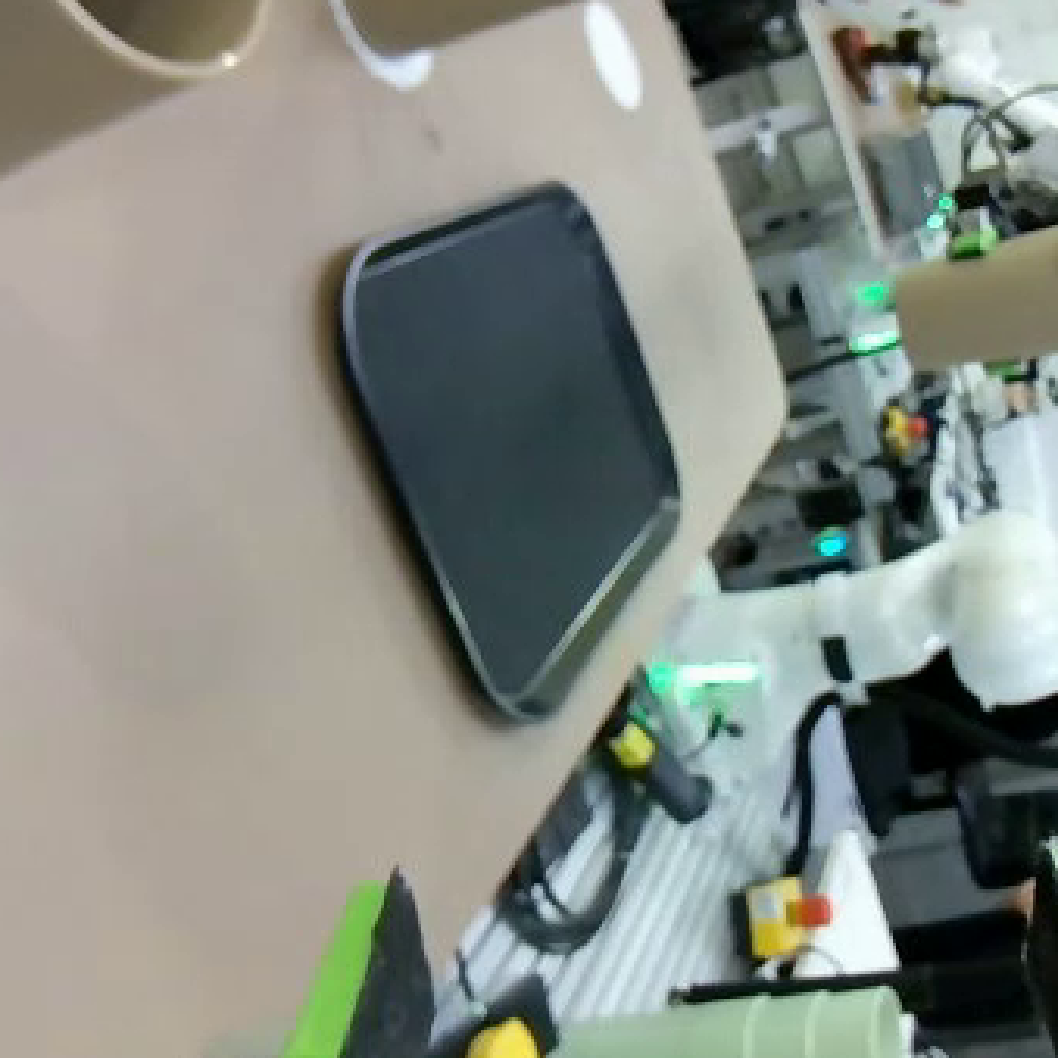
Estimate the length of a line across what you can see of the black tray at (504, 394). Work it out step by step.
Real size ≈ 26.1 cm
Opposite edges: (447, 225), (589, 651)
Apparent size = sqrt((589 - 447)^2 + (651 - 225)^2) = 449 px
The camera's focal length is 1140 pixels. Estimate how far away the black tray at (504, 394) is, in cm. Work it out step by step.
Depth = focal length * real size / apparent size = 1140 * 26.1 / 449 = 66.3 cm
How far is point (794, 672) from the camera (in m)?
1.108
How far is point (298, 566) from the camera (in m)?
0.464
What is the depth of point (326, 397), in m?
0.503
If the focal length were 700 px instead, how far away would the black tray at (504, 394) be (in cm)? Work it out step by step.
Depth = focal length * real size / apparent size = 700 * 26.1 / 449 = 40.7 cm
